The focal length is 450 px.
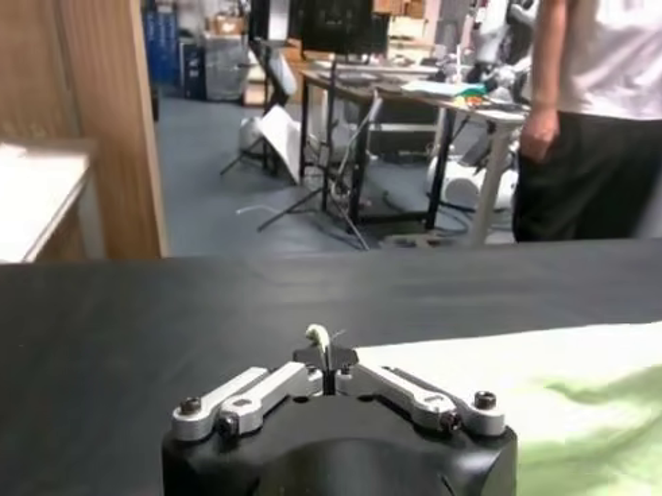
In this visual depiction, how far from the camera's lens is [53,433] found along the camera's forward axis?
28.0 cm

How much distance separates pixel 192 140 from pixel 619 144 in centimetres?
366.9

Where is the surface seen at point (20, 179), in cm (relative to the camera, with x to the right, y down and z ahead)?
(-51.5, -11.3, 70.4)

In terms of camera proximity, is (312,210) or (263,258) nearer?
(263,258)

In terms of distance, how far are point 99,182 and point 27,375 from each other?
785 mm

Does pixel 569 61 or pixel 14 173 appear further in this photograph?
pixel 569 61

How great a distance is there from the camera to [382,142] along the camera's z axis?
13.349ft

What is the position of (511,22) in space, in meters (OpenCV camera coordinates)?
(1.046, -1.309, 2.621)

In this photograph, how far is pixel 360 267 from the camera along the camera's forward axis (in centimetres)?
51.6

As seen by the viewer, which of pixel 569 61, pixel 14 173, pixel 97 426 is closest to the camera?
pixel 97 426

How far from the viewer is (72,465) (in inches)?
10.30

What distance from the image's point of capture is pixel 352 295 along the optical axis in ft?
1.52

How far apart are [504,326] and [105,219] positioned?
93.1 cm

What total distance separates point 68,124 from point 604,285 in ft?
4.07

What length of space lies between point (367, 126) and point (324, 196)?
1.485ft

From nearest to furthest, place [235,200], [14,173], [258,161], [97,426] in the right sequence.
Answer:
[97,426] < [14,173] < [235,200] < [258,161]

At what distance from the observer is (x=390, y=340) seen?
0.41 metres

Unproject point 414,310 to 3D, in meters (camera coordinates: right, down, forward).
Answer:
(0.083, 0.063, 0.449)

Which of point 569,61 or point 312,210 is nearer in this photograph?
point 569,61

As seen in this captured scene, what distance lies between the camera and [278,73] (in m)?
3.55

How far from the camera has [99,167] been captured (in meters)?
0.99

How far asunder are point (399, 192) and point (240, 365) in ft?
9.70

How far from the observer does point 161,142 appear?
398.5 centimetres
